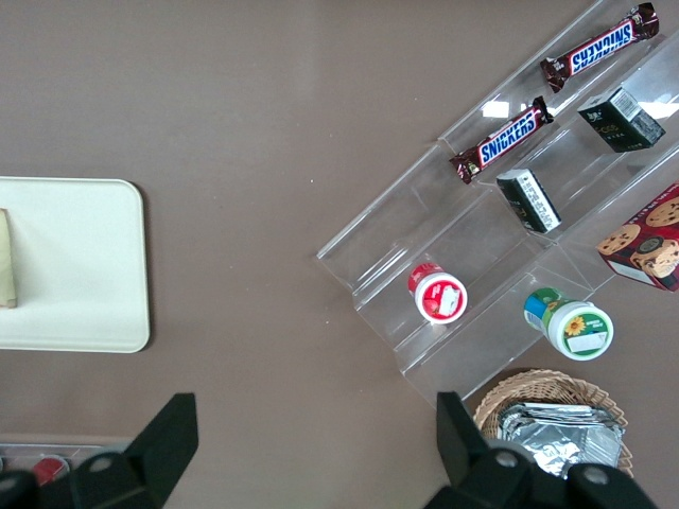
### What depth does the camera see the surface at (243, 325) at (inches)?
About 25.0 inches

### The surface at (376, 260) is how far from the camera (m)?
About 0.607 metres

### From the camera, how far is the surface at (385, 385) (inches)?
About 25.3 inches

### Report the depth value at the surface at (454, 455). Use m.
About 0.118 metres

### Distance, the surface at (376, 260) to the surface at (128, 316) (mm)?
About 379 millimetres

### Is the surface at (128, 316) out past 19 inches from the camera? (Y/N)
Y

